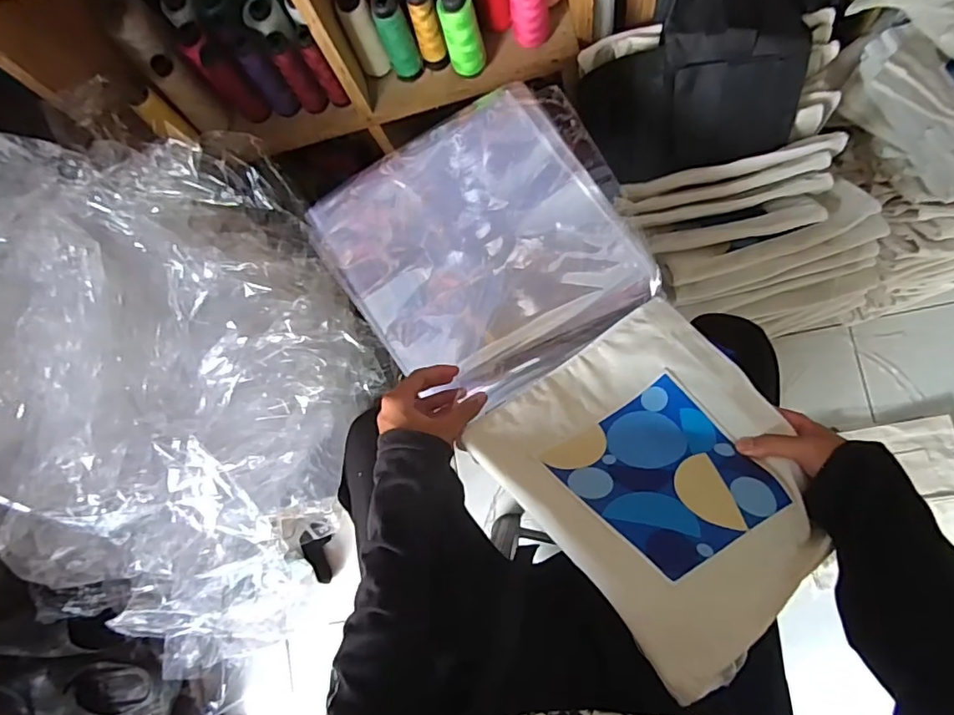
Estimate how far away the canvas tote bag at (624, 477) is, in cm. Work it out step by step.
Edges: (498, 404), (730, 682)
Real size ≈ 29.8 cm
Size in pixels = √((730 - 498)² + (682 - 404)²) = 362 px
Focal length ≈ 530 px
Distance from the camera = focal length · real size / size in pixels = 530 · 29.8 / 362 = 43.6 cm
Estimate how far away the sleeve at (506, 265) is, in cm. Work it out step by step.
Edges: (369, 326), (609, 171)
Real size ≈ 32.0 cm
Size in pixels = √((609 - 369)² + (326 - 171)²) = 286 px
Distance from the camera = focal length · real size / size in pixels = 530 · 32.0 / 286 = 59.3 cm
